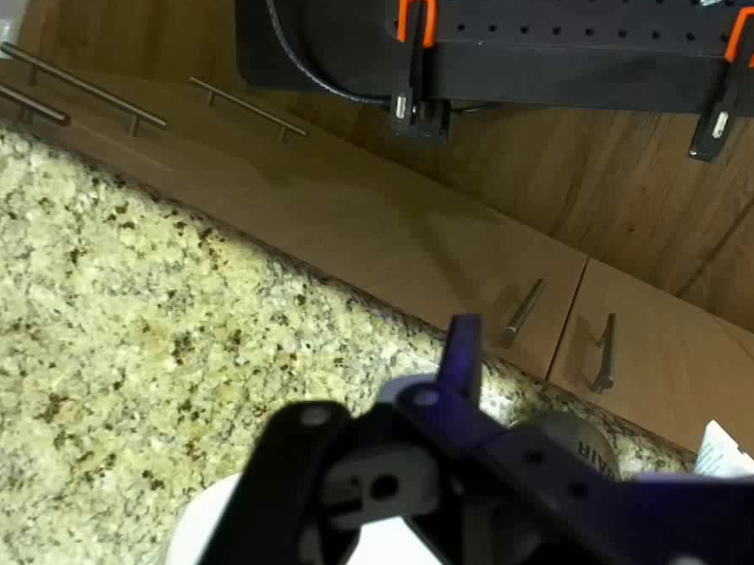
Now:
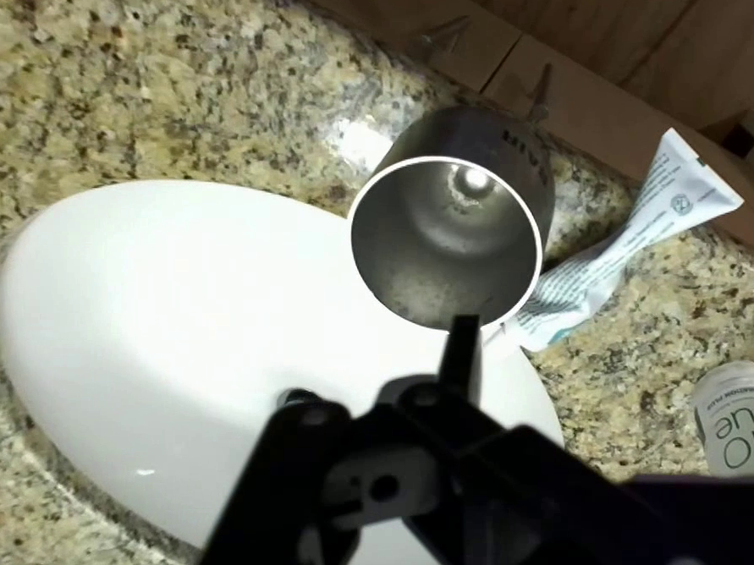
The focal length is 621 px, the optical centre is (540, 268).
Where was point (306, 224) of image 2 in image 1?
hidden
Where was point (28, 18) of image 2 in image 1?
[232, 350]
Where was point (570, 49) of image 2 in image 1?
[632, 264]
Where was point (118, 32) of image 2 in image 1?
[292, 357]
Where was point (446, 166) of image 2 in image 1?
hidden
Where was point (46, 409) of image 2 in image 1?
out of view
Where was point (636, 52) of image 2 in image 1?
[693, 263]
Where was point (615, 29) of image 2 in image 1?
[671, 245]
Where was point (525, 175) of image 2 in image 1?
hidden
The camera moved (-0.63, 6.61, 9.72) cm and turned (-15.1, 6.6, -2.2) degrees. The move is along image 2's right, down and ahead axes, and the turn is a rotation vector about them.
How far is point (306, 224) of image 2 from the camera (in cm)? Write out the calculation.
Same point in image 1: hidden, so can't triangulate
Estimated depth ≈ 37.9 cm
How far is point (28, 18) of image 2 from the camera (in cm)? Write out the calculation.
Same point in image 1: (232, 350)
Lens distortion: small
Corrected for the turn = (232, 350) rotated by (15.1, -6.6, 2.2) degrees = (136, 171)
Disparity in y = 171 − 18 = 153 px
Pixels from centre = 171 − 268 = -97 px
Depth = (focal length × move down − pixels from centre × move ahead) ÷ disparity = (621 × 6.61 − (-97) × 9.72) ÷ 153 = (4104.81 − (-942.84)) ÷ 153 = 5047.65 ÷ 153 = 33.0 cm
